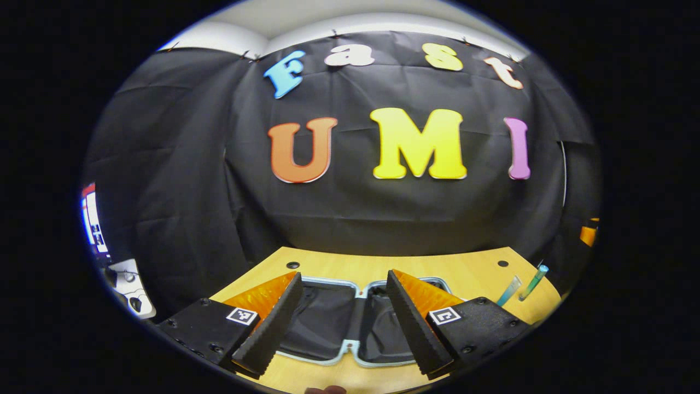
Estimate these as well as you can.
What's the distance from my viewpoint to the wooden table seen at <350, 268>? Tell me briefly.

0.564 meters from the camera.

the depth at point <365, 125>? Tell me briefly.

0.571 meters.

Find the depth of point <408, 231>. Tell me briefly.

Estimated at 0.597 meters.

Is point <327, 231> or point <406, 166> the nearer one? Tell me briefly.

It's point <406, 166>.

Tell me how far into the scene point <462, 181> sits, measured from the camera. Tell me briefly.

0.521 meters from the camera.

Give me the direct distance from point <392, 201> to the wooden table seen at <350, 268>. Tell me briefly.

I'd say 0.305 meters.

